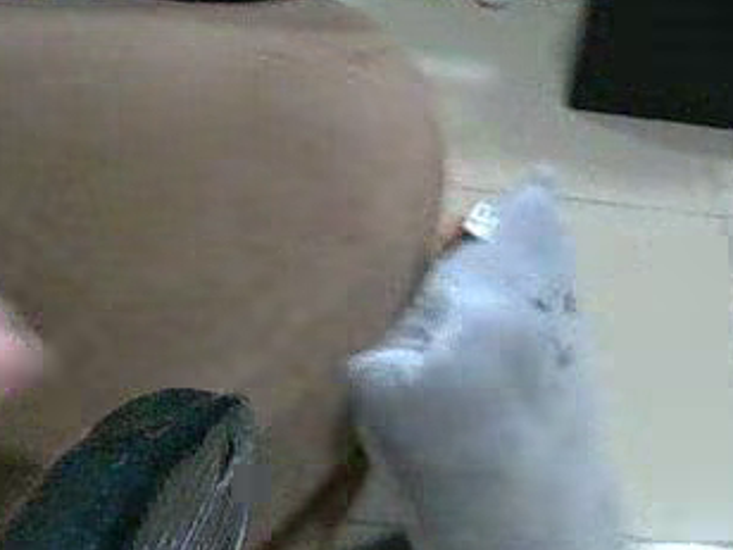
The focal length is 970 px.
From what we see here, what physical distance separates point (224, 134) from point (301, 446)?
0.25 meters

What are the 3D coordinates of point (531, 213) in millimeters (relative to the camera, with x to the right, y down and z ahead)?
(130, -49, 763)

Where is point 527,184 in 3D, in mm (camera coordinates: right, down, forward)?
(131, -74, 790)

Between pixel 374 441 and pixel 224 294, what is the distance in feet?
0.47

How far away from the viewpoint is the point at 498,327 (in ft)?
2.22

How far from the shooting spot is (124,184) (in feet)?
2.23

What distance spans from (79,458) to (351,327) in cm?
58.1

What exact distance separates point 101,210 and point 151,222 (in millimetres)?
33

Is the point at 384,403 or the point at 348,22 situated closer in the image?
the point at 384,403

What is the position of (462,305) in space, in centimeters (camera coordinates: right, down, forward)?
(6.7, 2.2, 67.9)

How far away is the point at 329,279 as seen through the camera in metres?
0.67

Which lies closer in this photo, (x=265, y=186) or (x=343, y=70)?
(x=265, y=186)

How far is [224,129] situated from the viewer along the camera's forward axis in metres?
0.74

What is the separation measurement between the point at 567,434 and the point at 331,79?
0.35 metres

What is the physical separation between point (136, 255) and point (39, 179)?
99 mm

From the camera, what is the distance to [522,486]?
71.3 centimetres

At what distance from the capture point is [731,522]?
965 millimetres

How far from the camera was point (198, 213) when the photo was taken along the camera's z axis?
66.8 centimetres

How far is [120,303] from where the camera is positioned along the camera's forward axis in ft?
1.99

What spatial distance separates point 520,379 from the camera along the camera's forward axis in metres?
0.69
